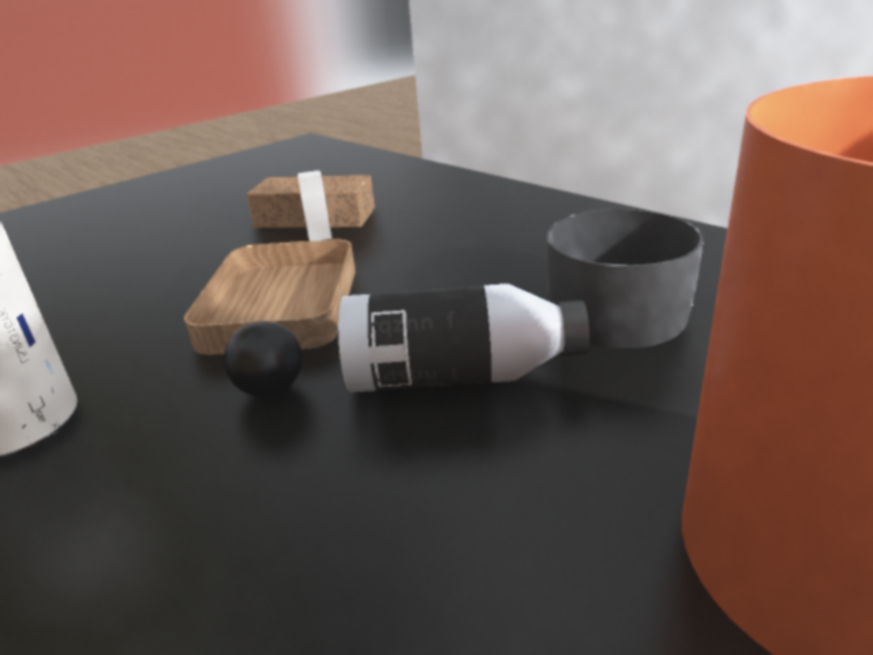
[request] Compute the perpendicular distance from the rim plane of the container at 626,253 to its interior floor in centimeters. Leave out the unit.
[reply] 5.2
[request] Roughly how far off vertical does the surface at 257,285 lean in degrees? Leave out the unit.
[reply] 90
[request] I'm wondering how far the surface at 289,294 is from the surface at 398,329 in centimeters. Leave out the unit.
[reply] 17.3
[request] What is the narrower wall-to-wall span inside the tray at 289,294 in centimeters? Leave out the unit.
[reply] 9.3
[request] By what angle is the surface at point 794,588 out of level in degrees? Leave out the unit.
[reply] 90
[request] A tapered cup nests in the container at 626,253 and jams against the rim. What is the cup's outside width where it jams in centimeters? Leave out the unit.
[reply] 8.8
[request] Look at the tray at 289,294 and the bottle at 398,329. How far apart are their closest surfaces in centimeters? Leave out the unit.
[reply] 3.1
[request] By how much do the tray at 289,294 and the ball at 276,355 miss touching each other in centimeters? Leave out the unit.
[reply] 2.2
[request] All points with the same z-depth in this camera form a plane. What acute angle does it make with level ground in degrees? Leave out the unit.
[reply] 60
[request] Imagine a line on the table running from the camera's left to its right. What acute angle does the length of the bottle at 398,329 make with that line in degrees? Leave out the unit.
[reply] 1
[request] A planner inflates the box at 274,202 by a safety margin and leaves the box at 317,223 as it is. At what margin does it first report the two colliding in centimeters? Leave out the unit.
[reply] 1.6
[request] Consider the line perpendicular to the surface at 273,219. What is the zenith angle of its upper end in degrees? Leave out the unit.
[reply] 90
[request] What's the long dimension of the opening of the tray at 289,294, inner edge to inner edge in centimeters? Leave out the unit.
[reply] 12.7
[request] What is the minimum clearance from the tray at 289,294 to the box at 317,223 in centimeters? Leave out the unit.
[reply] 5.1
